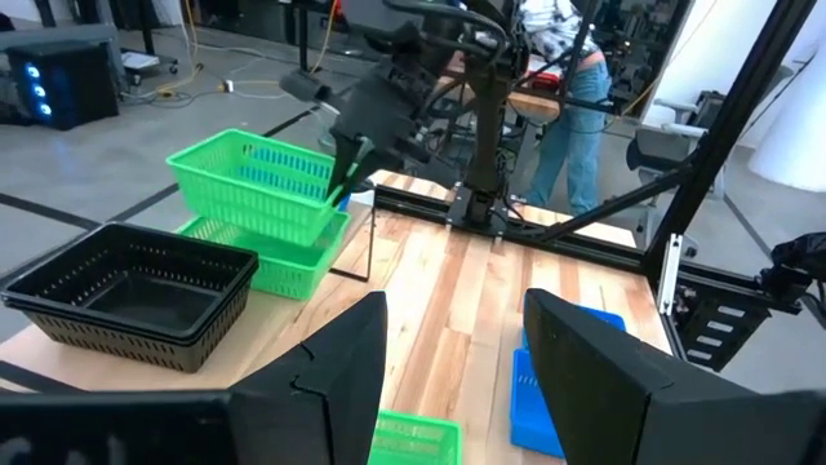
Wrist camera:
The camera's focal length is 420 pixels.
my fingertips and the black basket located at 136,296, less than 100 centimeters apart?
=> yes
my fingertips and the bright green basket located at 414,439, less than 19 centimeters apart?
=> no
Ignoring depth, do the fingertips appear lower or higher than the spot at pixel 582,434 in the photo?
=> higher
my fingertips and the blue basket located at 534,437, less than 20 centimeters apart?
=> no
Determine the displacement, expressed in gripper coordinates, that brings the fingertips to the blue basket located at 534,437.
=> right: 12.3 centimeters, down: 32.1 centimeters and forward: 27.1 centimeters
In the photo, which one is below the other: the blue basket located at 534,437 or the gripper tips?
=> the blue basket located at 534,437
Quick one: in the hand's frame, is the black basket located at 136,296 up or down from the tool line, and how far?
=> down: 13.6 centimeters
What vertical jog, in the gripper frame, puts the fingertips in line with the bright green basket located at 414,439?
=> down: 31.0 centimeters
